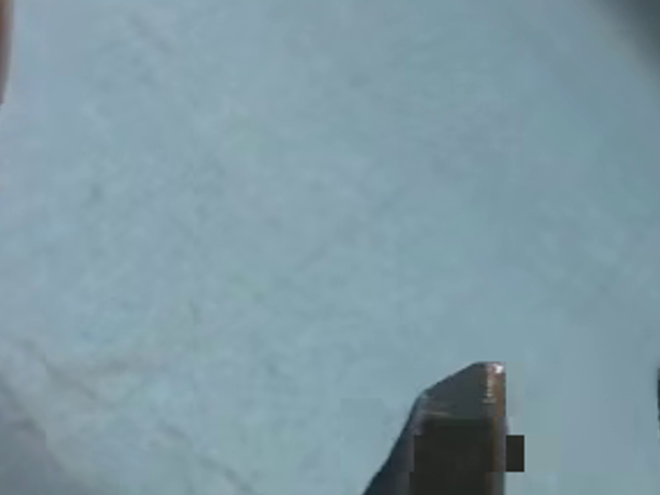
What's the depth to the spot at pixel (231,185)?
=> Close to 0.240 m.
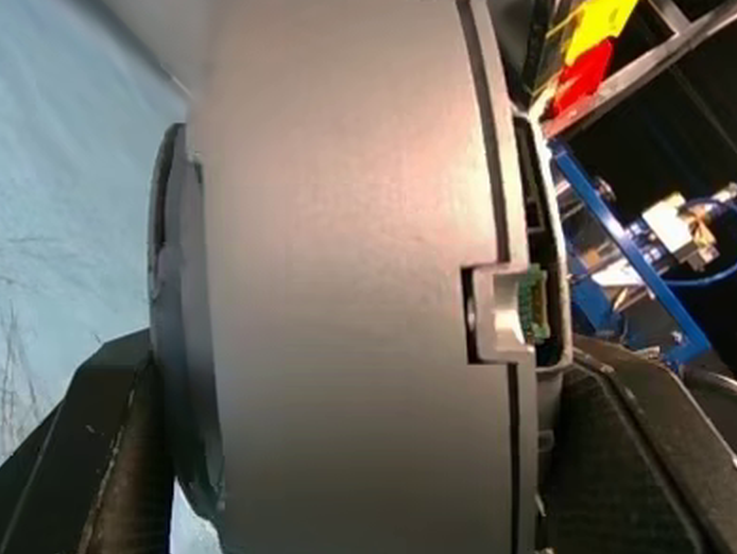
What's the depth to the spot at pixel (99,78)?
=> Close to 0.538 m.
